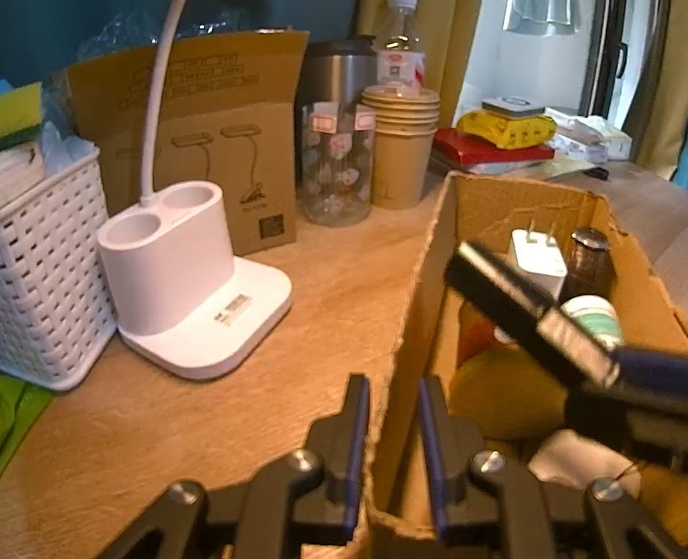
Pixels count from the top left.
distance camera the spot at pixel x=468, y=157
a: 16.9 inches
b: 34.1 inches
a
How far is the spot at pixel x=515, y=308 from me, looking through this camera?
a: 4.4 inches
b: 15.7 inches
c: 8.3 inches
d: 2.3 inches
a
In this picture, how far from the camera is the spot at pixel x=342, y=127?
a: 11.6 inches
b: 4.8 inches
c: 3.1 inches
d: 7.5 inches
a
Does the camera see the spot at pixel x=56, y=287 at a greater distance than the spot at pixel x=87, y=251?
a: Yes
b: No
b
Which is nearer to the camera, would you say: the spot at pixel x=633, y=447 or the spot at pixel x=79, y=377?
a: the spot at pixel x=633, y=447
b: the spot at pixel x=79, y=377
a
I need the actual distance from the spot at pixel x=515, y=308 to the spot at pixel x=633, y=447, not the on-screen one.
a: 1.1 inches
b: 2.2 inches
b
